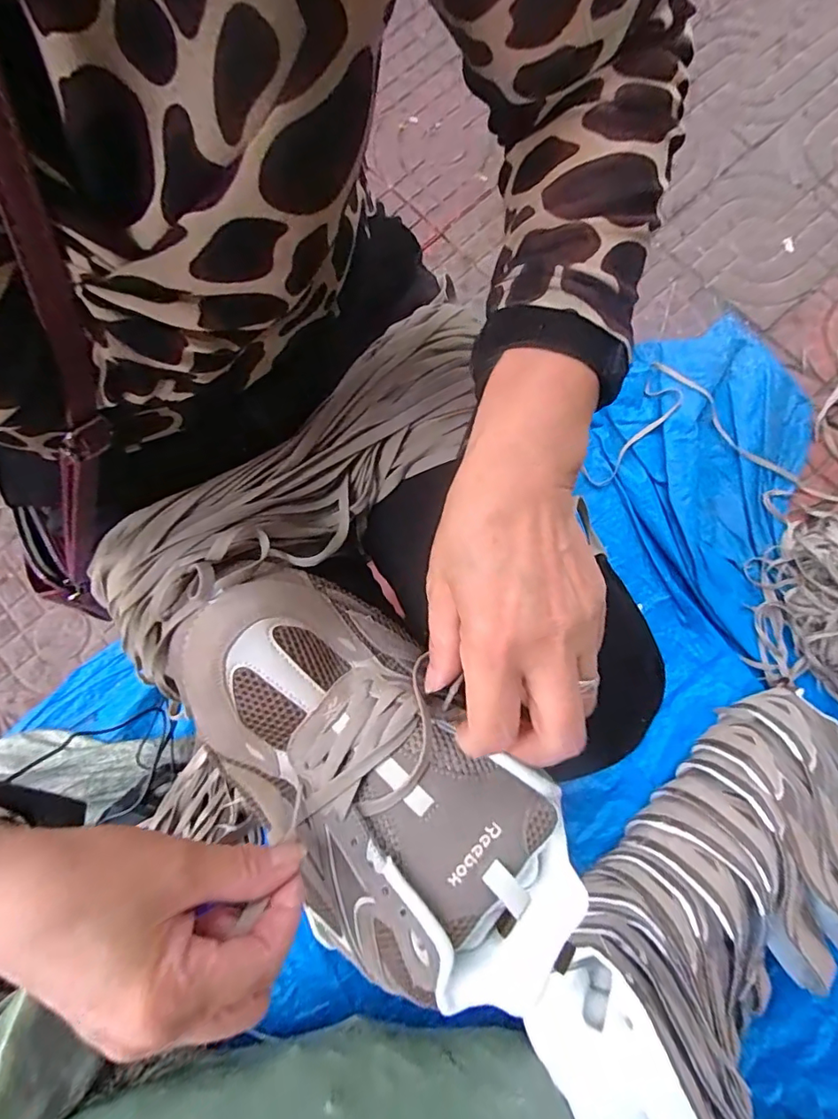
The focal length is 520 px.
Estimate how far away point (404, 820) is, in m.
0.25
